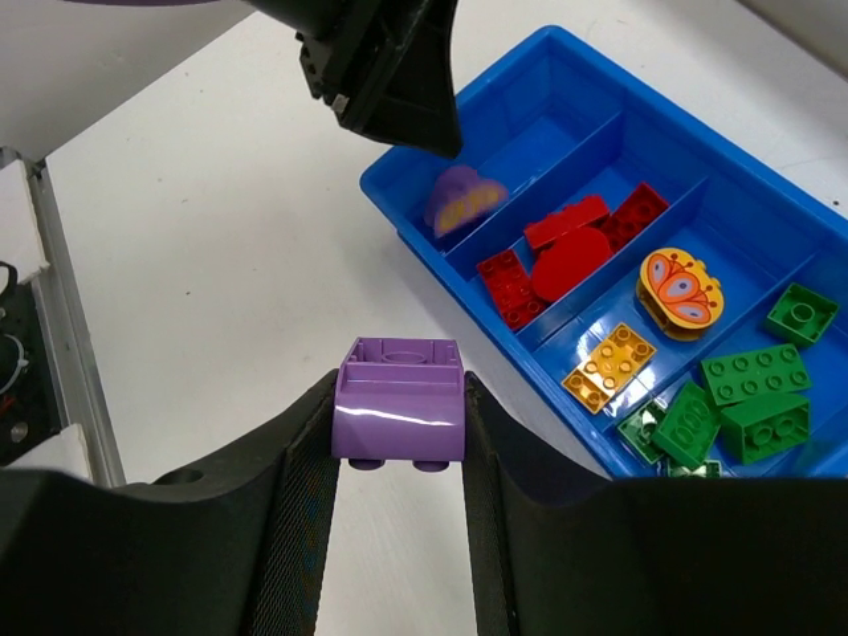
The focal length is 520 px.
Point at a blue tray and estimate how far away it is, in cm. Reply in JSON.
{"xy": [561, 125], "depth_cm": 45.8}
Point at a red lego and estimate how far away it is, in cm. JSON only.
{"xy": [505, 277], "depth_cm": 40.4}
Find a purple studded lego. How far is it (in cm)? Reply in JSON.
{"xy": [399, 384], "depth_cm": 12.8}
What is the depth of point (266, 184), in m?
0.54
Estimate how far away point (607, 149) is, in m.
0.41
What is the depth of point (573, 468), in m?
0.08
